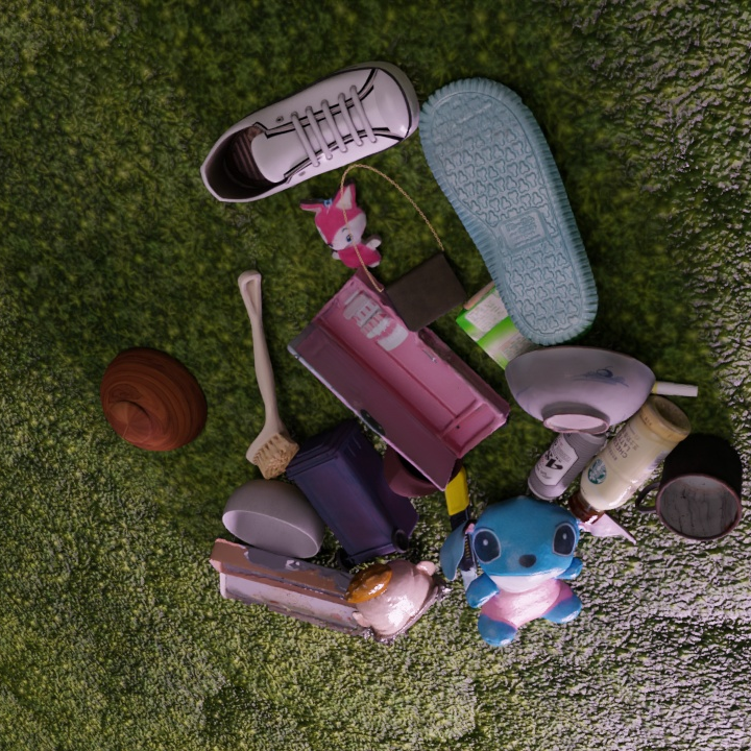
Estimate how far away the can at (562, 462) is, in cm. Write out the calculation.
Endpoints: (588, 433), (536, 496)
Real size ≈ 9.1 cm
Size in the image = √((588 - 536)² + (496 - 433)²) = 82 px
Focal length ≈ 960 px
Distance from the camera = focal length · real size / size in the image = 960 · 9.1 / 82 = 106.5 cm
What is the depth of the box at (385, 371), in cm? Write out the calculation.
Endpoints: (347, 281), (502, 426)
Real size ≈ 22.9 cm
Size in the image = √((502 - 347)² + (426 - 281)²) = 212 px
Distance from the camera = focal length · real size / size in the image = 960 · 22.9 / 212 = 103.7 cm
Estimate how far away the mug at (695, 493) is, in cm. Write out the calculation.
Endpoints: (692, 433), (692, 540)
Real size ≈ 11.3 cm
Size in the image = 540 - 433 = 107 px
Distance from the camera = focal length · real size / size in the image = 960 · 11.3 / 107 = 101.4 cm
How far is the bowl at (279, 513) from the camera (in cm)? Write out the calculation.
Endpoints: (227, 500), (324, 531)
Real size ≈ 13.1 cm
Size in the image = √((324 - 227)² + (531 - 500)²) = 102 px
Distance from the camera = focal length · real size / size in the image = 960 · 13.1 / 102 = 123.3 cm
